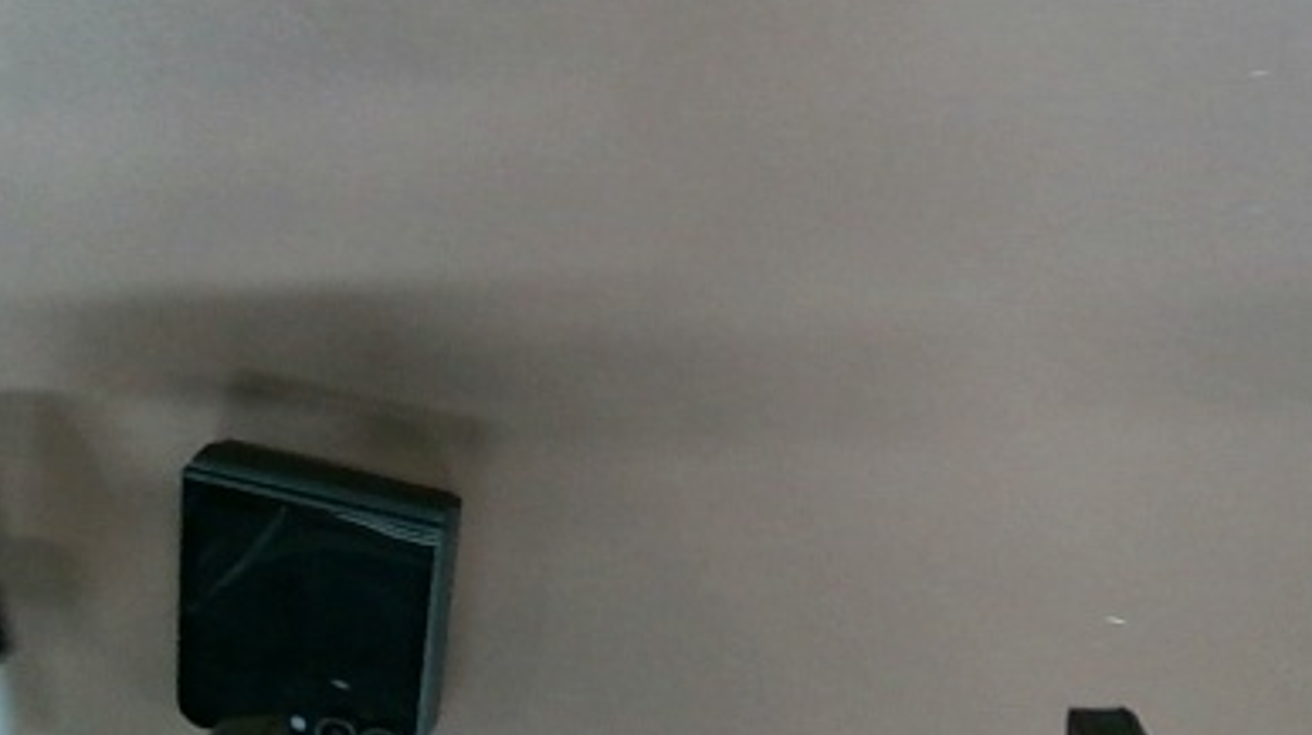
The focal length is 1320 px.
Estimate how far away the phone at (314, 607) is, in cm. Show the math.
Real span ≈ 7.2 cm
Edge pixels: (182, 578), (444, 636)
Apparent span = √((444 − 182)² + (636 − 578)²) = 268 px
Depth = focal length × real span ÷ apparent span = 1320 × 7.2 ÷ 268 = 35.5 cm
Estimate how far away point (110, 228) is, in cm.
34.3
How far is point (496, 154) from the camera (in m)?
0.325
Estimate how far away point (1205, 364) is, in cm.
31.9
